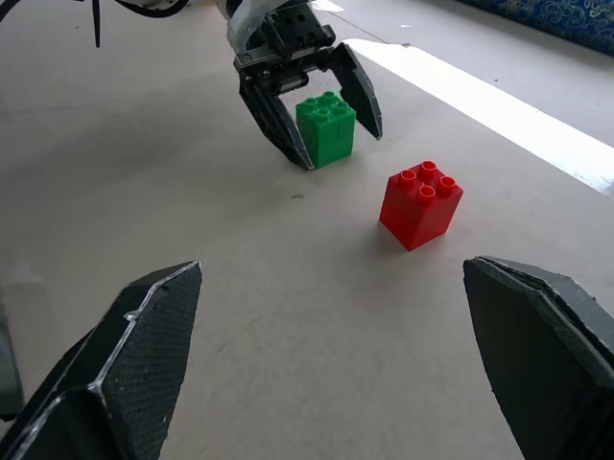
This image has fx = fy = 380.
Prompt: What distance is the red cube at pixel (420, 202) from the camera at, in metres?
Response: 0.198 metres

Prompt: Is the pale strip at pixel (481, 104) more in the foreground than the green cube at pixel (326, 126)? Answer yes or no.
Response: No

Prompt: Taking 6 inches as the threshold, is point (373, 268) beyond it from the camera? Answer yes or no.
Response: Yes

